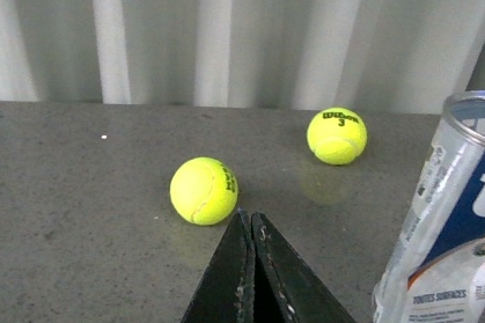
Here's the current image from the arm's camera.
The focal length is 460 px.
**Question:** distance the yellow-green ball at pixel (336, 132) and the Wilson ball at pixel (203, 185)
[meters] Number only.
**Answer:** 0.189

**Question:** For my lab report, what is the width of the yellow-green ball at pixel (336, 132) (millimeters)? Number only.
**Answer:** 68

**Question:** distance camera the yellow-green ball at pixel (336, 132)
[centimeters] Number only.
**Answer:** 53.5

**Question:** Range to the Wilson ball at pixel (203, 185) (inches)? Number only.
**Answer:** 17.3

